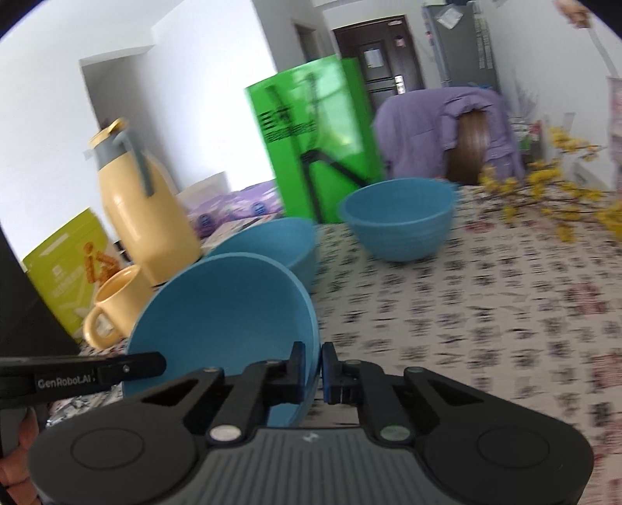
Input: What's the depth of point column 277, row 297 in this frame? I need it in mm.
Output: ~181 mm
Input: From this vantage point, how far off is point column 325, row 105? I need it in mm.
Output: ~370 mm
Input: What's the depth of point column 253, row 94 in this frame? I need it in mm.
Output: ~397 mm
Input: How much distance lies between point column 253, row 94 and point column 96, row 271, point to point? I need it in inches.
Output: ~17.9 in
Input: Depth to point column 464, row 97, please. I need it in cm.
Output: ~74.9 cm
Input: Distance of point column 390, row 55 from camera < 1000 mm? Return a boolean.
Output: False
